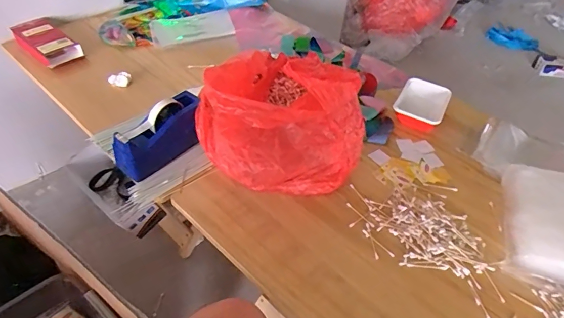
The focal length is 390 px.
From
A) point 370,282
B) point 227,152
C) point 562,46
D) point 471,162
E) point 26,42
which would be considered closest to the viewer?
point 370,282

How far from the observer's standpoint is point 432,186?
0.823 meters

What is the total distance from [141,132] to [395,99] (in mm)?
610

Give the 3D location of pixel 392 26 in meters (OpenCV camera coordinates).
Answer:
(0.580, -0.696, 2.057)

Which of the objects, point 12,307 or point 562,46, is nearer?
point 12,307

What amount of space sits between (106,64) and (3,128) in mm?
456

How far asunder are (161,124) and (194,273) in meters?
0.597

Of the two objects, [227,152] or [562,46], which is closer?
[227,152]

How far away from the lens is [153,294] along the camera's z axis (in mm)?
1169

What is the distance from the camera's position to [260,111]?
0.634 m

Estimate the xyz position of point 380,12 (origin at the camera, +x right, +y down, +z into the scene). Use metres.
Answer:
(0.514, -0.767, 2.048)

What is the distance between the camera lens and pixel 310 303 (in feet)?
2.074

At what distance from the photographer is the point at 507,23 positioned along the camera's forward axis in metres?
2.421

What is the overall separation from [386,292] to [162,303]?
753 mm

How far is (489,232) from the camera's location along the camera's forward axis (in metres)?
0.758

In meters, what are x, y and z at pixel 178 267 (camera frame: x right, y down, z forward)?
(-0.323, 0.336, 1.214)

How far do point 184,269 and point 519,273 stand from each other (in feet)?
2.959

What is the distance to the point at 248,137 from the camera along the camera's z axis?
0.685 metres

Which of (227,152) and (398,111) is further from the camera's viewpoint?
(398,111)

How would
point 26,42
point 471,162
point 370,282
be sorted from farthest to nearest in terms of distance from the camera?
point 26,42
point 471,162
point 370,282

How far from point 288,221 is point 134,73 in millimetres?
585

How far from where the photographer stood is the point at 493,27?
2.350 metres

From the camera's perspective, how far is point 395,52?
2.143 m
